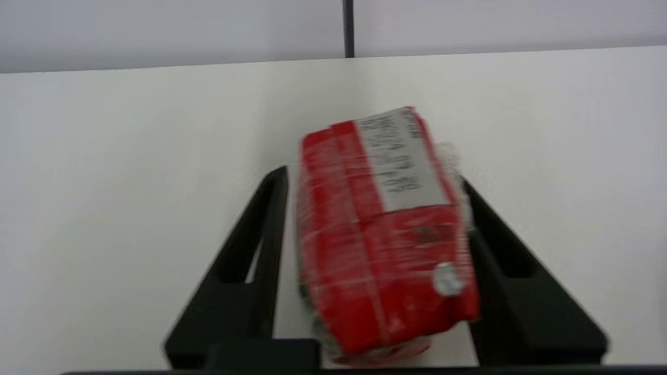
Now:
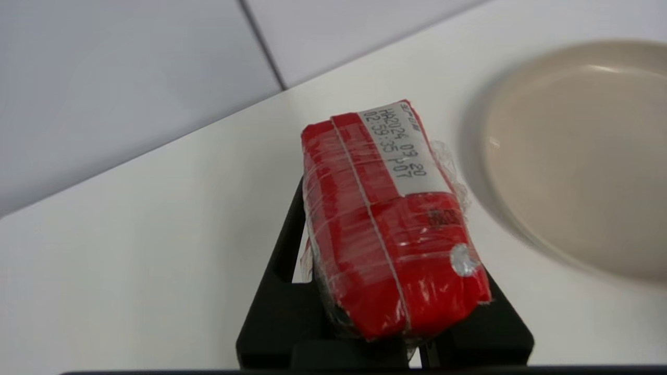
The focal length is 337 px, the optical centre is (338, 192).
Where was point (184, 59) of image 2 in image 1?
out of view
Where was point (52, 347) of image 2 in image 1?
out of view
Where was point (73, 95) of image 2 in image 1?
out of view
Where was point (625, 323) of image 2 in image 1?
out of view
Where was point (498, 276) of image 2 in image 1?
out of view
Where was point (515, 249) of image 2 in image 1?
out of view
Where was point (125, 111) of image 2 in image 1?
out of view
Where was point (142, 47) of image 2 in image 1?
out of view
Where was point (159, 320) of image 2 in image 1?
out of view
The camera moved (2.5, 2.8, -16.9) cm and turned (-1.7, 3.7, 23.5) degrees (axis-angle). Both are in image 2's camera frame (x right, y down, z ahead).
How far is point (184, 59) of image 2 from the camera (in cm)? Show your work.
Match in image 1: out of view, so can't triangulate
Depth ~ 32.4 cm
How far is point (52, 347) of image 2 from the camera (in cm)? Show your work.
Match in image 1: out of view, so can't triangulate
Depth ~ 30.5 cm
